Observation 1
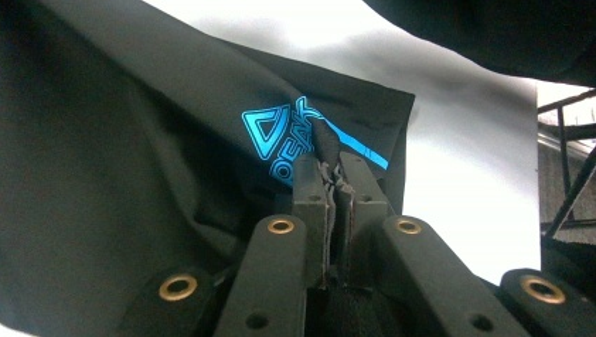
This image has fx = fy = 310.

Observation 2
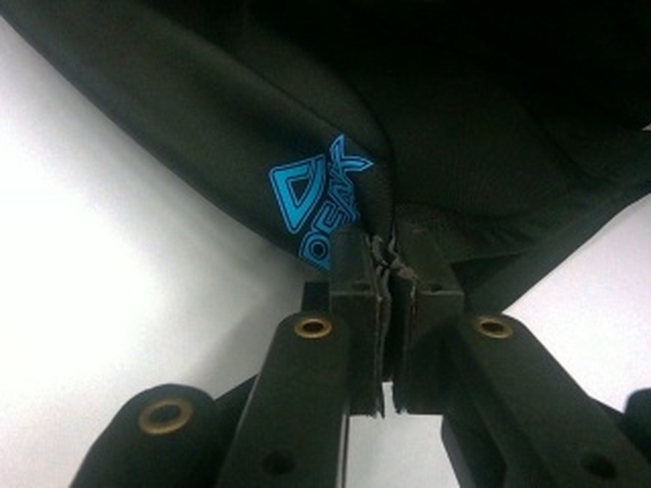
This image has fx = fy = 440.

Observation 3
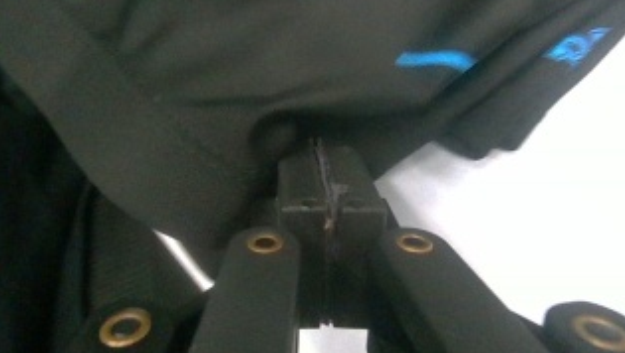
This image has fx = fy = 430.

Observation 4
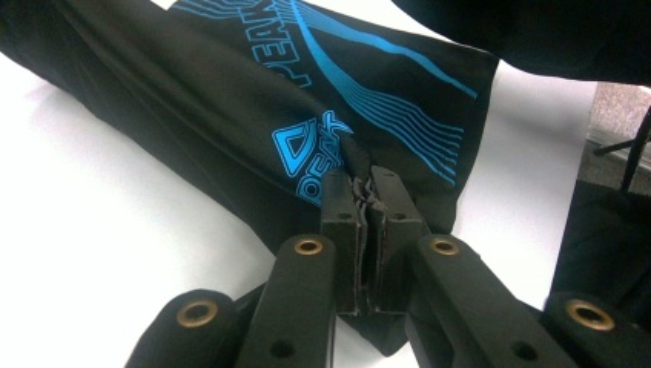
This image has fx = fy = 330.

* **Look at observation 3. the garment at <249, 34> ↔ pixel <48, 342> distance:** 15.4 cm
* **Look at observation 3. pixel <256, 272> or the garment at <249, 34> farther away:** the garment at <249, 34>
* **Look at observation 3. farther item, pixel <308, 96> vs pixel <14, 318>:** pixel <14, 318>
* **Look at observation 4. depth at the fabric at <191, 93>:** 16.1 cm
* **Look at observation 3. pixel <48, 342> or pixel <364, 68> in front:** pixel <364, 68>
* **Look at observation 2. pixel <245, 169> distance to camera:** 13.8 cm
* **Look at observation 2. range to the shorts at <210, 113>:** 14.4 cm
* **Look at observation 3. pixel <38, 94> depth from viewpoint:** 10.6 cm
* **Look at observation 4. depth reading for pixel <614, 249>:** 25.7 cm
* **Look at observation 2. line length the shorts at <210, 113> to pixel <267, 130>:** 2.3 cm
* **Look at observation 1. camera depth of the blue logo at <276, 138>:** 14.1 cm
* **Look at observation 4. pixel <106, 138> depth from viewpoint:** 25.4 cm
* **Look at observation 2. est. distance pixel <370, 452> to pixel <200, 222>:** 9.8 cm
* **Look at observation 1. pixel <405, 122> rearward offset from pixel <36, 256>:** 5.8 cm
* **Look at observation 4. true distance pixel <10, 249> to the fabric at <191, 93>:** 15.9 cm
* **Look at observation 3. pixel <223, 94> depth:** 9.8 cm
